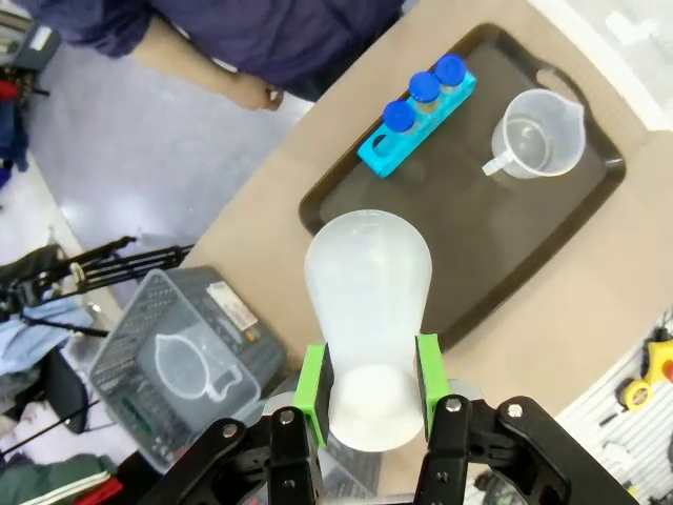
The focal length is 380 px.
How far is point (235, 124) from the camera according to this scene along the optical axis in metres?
1.53

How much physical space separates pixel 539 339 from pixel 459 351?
122 mm

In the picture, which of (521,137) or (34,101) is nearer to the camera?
(521,137)

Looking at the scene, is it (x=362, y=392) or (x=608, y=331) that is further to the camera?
(x=608, y=331)

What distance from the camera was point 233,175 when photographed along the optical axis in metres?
1.56

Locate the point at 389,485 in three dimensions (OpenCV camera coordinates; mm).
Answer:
(87, 394, 579)

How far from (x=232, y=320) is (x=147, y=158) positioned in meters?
1.50

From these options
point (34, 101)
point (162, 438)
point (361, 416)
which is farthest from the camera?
point (34, 101)

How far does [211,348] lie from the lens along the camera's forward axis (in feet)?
1.69

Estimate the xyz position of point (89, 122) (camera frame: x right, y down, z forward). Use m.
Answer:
(-1.414, -0.770, 1.748)

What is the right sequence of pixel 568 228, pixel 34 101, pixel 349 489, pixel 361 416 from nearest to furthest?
pixel 361 416 → pixel 568 228 → pixel 349 489 → pixel 34 101

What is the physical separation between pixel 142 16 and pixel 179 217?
4.537 ft

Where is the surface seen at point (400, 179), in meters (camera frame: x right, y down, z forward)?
(0.082, -0.106, 0.503)

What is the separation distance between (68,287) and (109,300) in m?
0.42

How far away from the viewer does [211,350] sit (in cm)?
51.2

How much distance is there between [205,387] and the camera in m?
0.49

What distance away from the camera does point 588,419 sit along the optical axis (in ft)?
1.98

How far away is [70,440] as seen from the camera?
6.788 ft

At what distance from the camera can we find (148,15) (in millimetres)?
377

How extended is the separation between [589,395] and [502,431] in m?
0.71

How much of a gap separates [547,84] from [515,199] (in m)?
0.17

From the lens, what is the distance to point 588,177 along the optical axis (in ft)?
1.44

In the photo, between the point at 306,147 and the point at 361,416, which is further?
the point at 306,147
